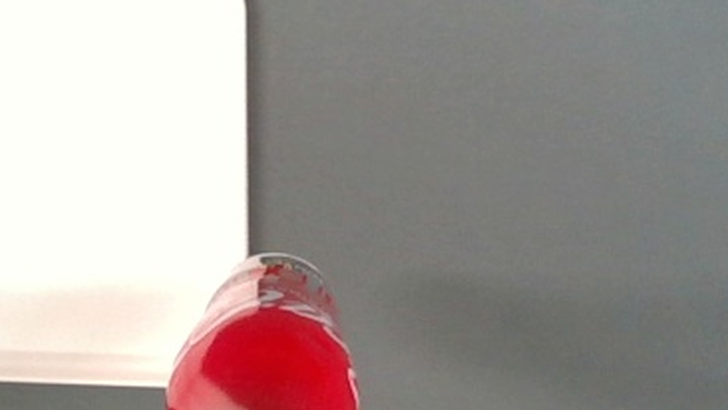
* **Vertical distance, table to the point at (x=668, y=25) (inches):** 0.0
